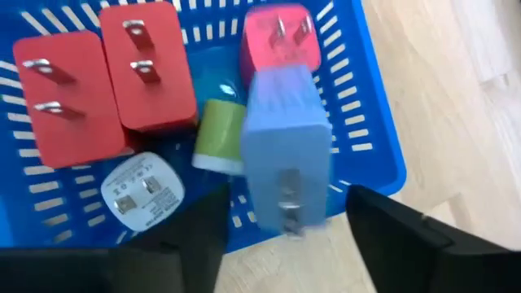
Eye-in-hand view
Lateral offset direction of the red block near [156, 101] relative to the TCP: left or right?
left
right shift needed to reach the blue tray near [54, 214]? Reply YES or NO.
NO
